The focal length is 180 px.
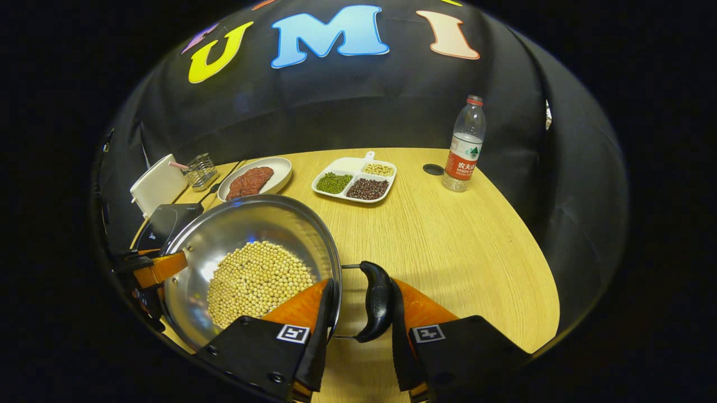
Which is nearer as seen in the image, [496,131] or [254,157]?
[496,131]

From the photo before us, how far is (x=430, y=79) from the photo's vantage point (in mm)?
392

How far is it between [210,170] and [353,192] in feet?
1.756

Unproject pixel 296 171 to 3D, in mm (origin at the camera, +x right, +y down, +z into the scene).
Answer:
(-178, -108, 474)

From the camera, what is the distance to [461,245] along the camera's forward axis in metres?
0.249

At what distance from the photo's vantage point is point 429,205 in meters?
0.332

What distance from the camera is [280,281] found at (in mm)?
188

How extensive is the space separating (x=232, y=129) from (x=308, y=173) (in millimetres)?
425

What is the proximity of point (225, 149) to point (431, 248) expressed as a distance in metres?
0.819

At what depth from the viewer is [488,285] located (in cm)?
18.3

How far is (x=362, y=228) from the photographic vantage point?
0.298m

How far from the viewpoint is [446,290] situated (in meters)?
0.193

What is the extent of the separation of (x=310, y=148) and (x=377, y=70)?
377 millimetres

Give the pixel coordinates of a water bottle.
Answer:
(464, 151)

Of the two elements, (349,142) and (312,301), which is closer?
(312,301)

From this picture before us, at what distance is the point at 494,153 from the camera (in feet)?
1.742

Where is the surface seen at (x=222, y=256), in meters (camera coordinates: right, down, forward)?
(-0.218, 0.091, 0.213)

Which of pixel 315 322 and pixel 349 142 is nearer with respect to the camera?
pixel 315 322
